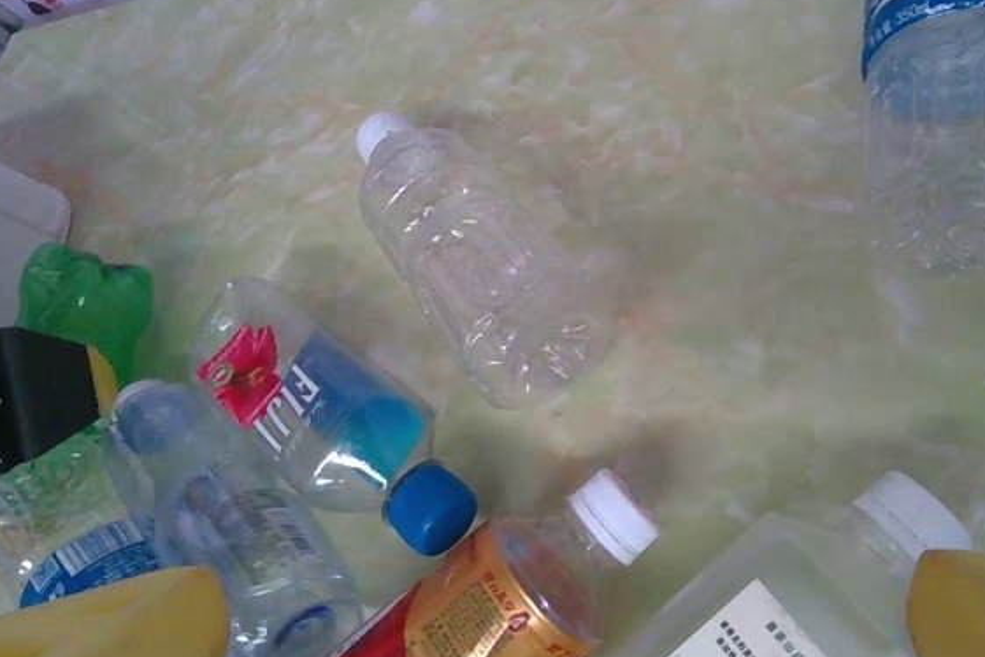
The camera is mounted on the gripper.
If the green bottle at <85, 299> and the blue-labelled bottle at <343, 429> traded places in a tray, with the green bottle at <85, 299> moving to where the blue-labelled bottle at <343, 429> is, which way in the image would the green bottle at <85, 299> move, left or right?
right
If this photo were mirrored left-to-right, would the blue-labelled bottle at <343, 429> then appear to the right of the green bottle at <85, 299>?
no
